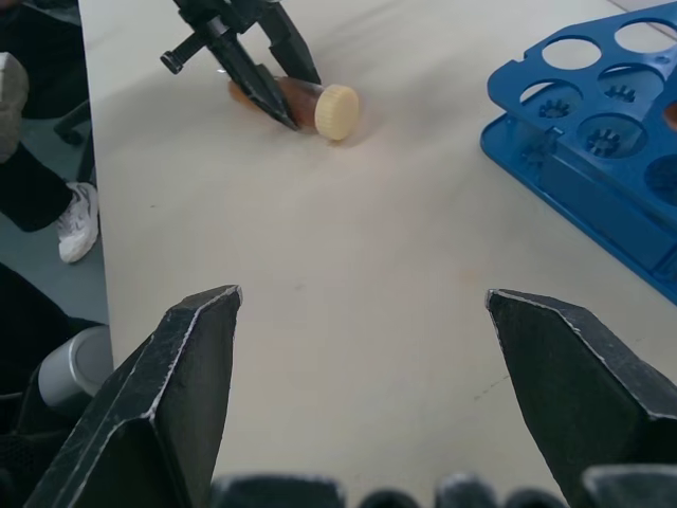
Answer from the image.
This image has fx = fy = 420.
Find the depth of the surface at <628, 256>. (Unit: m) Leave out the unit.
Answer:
0.207
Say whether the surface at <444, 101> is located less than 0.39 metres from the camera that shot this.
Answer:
yes
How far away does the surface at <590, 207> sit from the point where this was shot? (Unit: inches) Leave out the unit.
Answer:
8.4
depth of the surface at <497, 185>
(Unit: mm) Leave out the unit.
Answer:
249
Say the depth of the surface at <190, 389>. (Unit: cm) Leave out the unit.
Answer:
6.7
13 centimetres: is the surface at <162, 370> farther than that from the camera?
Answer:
no
